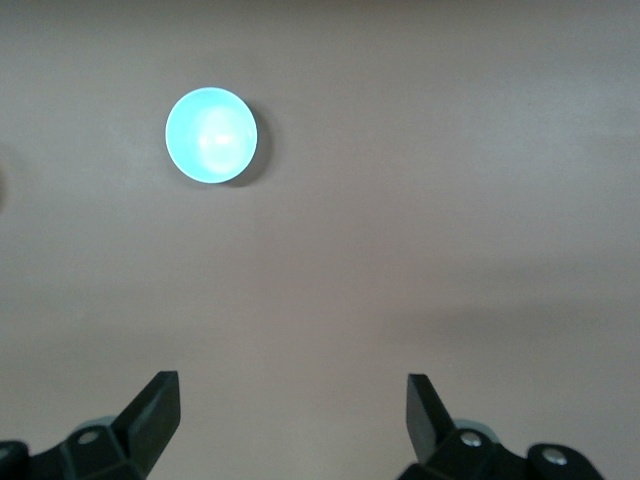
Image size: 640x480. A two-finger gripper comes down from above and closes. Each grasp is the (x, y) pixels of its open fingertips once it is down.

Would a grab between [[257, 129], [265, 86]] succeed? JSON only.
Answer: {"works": false, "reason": "finger_hits_object"}

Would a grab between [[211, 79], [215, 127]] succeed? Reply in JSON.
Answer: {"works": true}

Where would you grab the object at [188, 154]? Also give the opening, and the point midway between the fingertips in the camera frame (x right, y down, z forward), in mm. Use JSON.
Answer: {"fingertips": [[223, 123], [237, 90]], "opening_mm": 48, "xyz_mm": [-124, -181, 519]}

